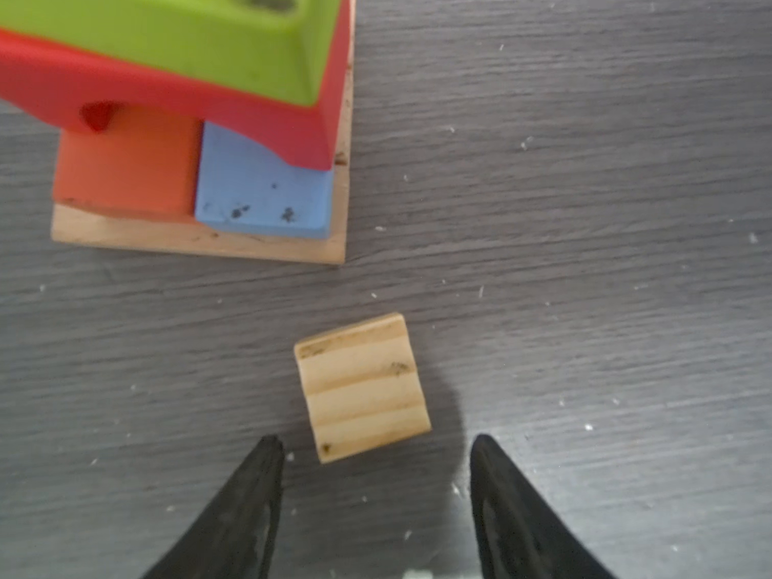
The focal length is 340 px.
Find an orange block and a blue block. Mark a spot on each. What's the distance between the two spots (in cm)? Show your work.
Orange block: pixel (127, 164), depth: about 7.5 cm
Blue block: pixel (262, 190), depth: about 7.7 cm
Offset in the image plane: about 2.9 cm
Depth offset = 7.7 - 7.5 = 0.2 cm
Distance = sqrt(offset in the image plane^2 + depth offset^2) = sqrt(2.9^2 + 0.2^2) = 2.9 cm
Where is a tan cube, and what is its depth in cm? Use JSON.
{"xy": [363, 387], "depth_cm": 9.0}
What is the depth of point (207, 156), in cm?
7.7
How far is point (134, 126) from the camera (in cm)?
7.5
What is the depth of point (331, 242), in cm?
9.2
